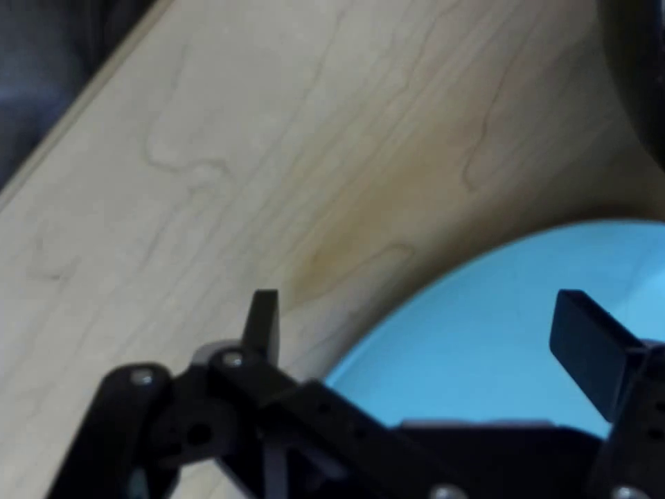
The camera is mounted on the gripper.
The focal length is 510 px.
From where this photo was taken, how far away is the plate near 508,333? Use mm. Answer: 210 mm
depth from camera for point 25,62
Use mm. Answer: 119 mm
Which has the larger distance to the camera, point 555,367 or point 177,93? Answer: Point 555,367
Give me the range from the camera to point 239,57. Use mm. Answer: 142 mm
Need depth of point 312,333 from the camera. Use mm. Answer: 180 mm
